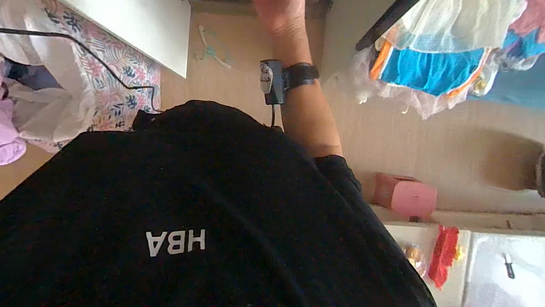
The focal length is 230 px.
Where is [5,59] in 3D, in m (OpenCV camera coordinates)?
(-1.024, -0.359, 0.889)

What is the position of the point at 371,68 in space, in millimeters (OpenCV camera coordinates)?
(302, -258, 704)

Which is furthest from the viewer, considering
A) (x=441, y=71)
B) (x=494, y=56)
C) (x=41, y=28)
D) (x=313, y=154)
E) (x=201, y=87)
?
(x=201, y=87)

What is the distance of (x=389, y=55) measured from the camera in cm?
67.4

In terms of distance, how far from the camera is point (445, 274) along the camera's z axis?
950 millimetres

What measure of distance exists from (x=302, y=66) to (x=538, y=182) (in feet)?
5.611

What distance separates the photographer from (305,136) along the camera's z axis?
1.309 feet

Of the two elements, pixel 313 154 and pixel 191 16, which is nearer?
pixel 313 154

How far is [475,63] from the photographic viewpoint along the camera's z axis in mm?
689

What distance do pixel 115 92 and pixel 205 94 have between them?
51.8cm

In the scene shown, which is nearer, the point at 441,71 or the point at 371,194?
the point at 441,71

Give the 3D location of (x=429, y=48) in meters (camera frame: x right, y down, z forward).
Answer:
(0.452, -0.303, 0.666)

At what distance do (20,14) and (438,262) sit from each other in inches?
70.21

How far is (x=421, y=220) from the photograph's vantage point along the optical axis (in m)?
1.211

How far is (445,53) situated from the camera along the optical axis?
0.678 metres

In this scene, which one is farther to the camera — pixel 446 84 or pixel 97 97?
pixel 97 97

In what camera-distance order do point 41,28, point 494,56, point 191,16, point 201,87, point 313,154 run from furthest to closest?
point 201,87
point 191,16
point 494,56
point 41,28
point 313,154

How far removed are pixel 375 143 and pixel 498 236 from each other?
38.09 inches

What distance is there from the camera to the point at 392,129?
129.7cm

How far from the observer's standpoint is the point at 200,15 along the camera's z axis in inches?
48.29

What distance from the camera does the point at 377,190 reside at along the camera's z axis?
142.3cm

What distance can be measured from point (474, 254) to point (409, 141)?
608mm

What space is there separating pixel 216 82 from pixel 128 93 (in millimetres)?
478
